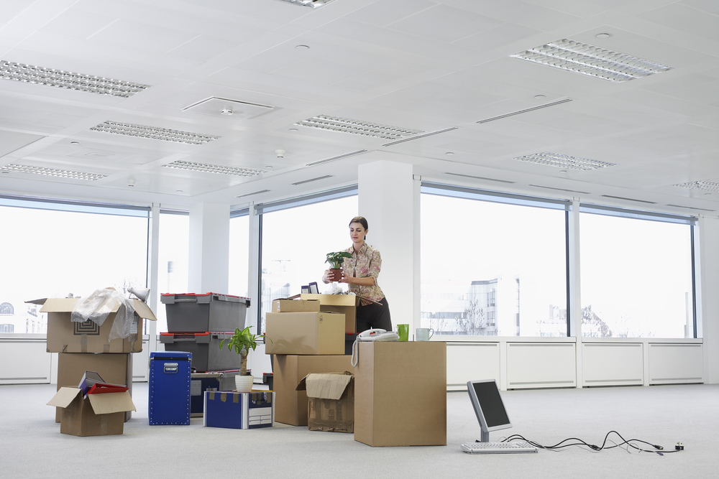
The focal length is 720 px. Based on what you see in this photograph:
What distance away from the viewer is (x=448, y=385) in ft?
28.3

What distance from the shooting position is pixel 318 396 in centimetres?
483

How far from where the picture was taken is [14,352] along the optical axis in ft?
31.6

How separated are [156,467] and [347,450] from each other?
1079 mm

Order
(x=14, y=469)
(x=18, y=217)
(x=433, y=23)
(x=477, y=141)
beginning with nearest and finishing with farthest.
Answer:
1. (x=14, y=469)
2. (x=433, y=23)
3. (x=477, y=141)
4. (x=18, y=217)

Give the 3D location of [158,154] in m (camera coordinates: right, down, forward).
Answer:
(-2.17, -0.92, 7.80)

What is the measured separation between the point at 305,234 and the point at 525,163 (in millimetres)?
3352

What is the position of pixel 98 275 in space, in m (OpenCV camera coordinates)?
(-3.78, 0.52, 10.45)

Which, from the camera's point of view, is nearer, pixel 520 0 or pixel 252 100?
pixel 520 0

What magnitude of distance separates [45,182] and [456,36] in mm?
6809

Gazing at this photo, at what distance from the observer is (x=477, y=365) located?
8938 mm

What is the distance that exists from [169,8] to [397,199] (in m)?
4.32

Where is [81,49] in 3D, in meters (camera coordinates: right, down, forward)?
(-1.85, -1.26, 4.80)

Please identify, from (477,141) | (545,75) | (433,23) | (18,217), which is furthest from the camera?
(18,217)

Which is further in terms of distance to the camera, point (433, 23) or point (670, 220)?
point (670, 220)

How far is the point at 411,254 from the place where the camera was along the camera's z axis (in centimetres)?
818

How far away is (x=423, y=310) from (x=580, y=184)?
2.67 metres

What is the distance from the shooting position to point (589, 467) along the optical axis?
12.0 feet

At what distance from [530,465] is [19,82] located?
4.52 metres

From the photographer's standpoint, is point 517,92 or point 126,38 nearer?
point 126,38

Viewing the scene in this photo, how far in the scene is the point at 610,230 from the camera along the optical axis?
1062 centimetres

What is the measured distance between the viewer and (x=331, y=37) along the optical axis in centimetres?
458

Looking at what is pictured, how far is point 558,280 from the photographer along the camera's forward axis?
10023 mm
